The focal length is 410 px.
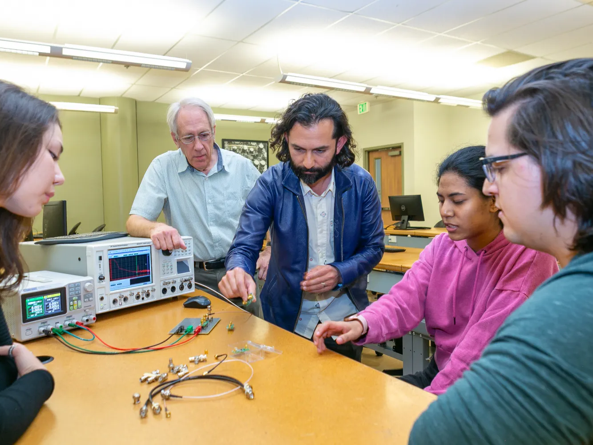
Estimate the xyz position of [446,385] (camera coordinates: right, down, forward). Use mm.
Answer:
(441, 480, 1211)

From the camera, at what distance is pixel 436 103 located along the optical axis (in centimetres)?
795

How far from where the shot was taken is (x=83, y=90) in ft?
21.8

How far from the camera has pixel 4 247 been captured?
3.53 ft

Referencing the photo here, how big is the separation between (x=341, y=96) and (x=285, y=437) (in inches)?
292

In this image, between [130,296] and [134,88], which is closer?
[130,296]

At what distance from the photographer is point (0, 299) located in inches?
44.1

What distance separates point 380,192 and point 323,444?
8.23 m

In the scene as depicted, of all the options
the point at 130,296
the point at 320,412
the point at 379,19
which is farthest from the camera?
the point at 379,19

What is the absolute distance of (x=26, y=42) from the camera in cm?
366

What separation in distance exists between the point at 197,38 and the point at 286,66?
1492 millimetres

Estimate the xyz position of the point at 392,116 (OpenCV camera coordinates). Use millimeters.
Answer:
(1933, -2129, 8272)

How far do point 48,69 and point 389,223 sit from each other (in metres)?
6.67

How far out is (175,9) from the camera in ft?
12.7

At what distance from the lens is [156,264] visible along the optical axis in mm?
1793

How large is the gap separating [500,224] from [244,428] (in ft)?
3.48

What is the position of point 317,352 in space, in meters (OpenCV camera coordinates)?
(0.06, 0.40, 1.25)

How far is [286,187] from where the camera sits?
183cm

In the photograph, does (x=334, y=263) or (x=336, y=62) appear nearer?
(x=334, y=263)

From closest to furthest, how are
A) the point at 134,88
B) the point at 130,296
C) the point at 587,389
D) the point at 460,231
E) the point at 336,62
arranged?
1. the point at 587,389
2. the point at 460,231
3. the point at 130,296
4. the point at 336,62
5. the point at 134,88

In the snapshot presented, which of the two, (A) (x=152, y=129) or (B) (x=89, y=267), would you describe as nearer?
(B) (x=89, y=267)

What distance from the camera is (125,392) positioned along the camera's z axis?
3.40 feet

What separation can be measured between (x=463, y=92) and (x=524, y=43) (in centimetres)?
228
